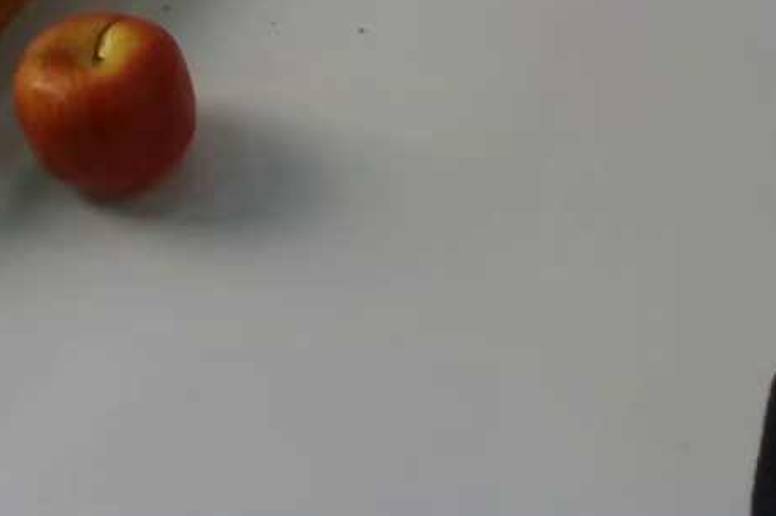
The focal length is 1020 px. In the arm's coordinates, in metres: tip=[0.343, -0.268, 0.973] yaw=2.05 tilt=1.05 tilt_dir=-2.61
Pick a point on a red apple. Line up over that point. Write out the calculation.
Red apple: at (102, 84)
Spot straight below the gripper: below the image
Offset right in the image ≈ -0.114 m
Offset up in the image ≈ 0.237 m
Image right, in the arm's axes = (cos(yaw), sin(yaw)) = (cos(2.05), sin(2.05)) = (-0.461, 0.887)
Image up, in the arm's axes = (-sin(yaw), cos(yaw)) = (-0.887, -0.461)
Move = offset right * image right + offset up * image up = -0.114 * (-0.461, 0.887) + 0.237 * (-0.887, -0.461) = (-0.158, -0.210) m
Target = tip + move = (0.343, -0.268) + (-0.158, -0.210) = (0.185, -0.478) m
Distance to move = sqrt((-0.158)^2 + (-0.210)^2) = 0.263 m
Lined up already (within 0.02 m)? 0.263 >= 0.02, so no
